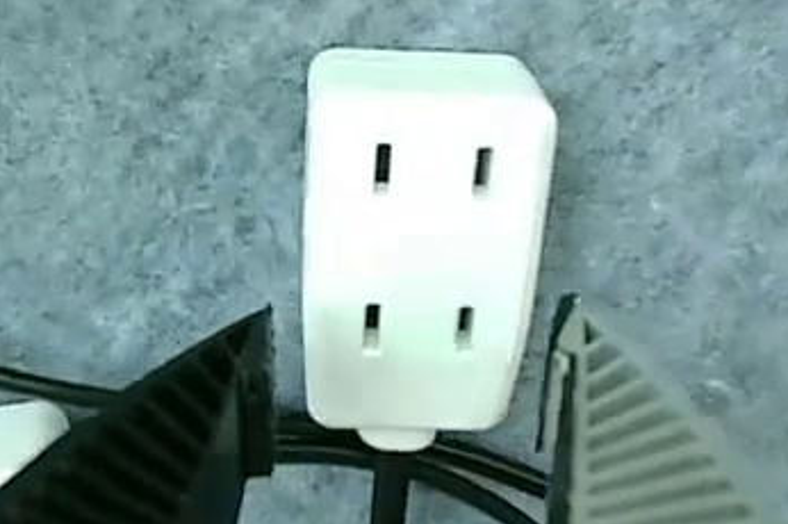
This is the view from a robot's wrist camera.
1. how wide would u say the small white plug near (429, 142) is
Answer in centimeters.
3.0 centimeters.
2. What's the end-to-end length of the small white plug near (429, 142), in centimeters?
5.7 centimeters.
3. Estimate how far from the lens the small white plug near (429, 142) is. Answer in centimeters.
12.6 centimeters.
